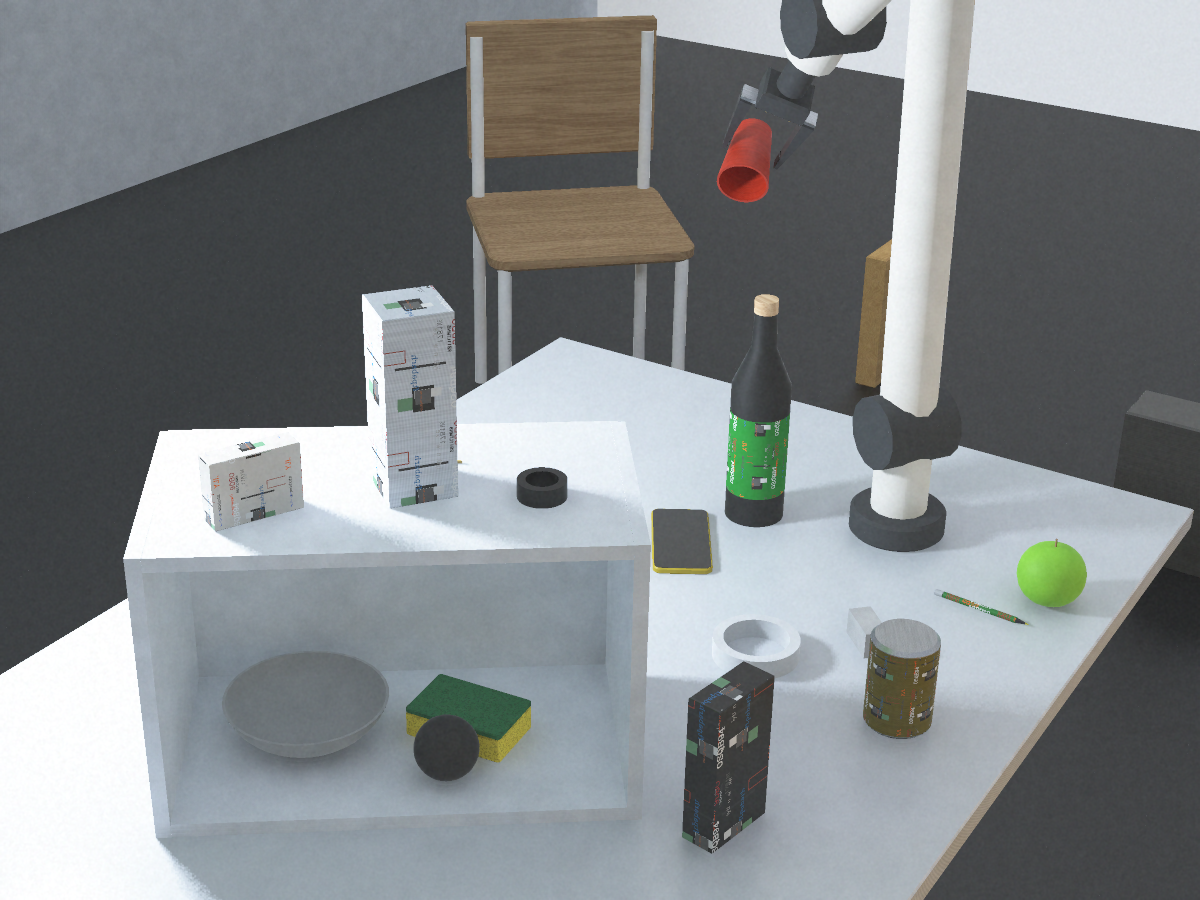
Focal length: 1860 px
**Question:** Need the closer of the surface at (800,408) and the ball at (446,747) to the camera.
**Answer:** the ball at (446,747)

**Question:** how far the box at (411,395) from the bottle at (759,426)
**Answer:** 2.3 feet

**Question:** Tell me which of the box at (411,395) and the surface at (864,523) is more distant from the lens.
**Answer:** the surface at (864,523)

**Question:** What is the distance between the ball at (446,747) and the surface at (999,363), measured point to point?
**Answer:** 9.7 feet

**Question:** Camera distance of the surface at (973,439)?
**Answer:** 13.6 feet

**Question:** The surface at (630,797) or the bottle at (759,426), which one's closer?
**Answer:** the surface at (630,797)

